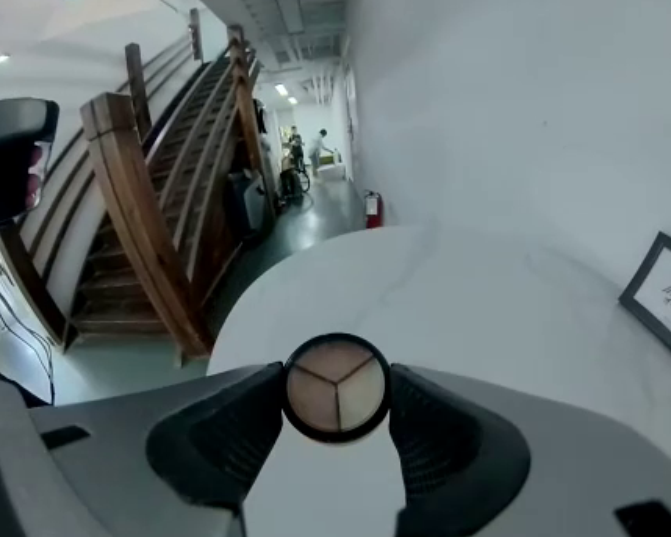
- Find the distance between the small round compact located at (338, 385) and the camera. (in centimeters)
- about 9.2 cm
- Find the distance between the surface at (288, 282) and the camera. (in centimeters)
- about 35.3 cm
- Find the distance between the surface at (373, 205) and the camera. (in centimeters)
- about 185.1 cm
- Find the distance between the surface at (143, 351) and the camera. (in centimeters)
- about 114.3 cm
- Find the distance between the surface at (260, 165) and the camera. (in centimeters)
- about 256.7 cm
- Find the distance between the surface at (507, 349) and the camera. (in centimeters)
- about 20.1 cm
